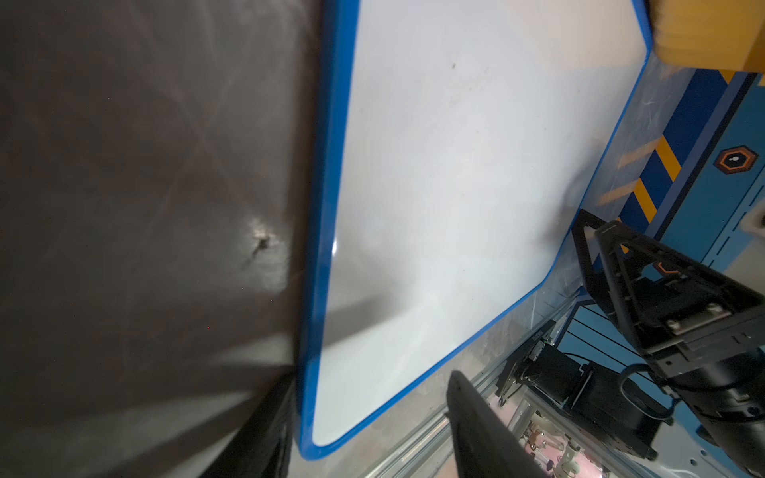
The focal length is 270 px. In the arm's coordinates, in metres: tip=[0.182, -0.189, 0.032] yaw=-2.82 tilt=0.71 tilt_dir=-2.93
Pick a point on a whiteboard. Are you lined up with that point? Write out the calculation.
Whiteboard: at (482, 93)
Spot straight below the gripper: (346, 352)
Gap right in the image: about 0.058 m
Gap up in the image: about 0.084 m
Image right, in the arm's axes = (cos(yaw), sin(yaw)) = (cos(-2.82), sin(-2.82)) = (-0.949, -0.316)
Image up, in the arm's axes = (-sin(yaw), cos(yaw)) = (0.316, -0.949)
Move = gap right * image right + gap up * image up = 0.058 * (-0.949, -0.316) + 0.084 * (0.316, -0.949) = (-0.028, -0.098) m
New position = tip + move = (0.182, -0.189) + (-0.028, -0.098) = (0.154, -0.287) m
Distance to move = sqrt((-0.028)^2 + (-0.098)^2) = 0.102 m
Lined up (within 0.02 m)? 0.102 >= 0.02, so no
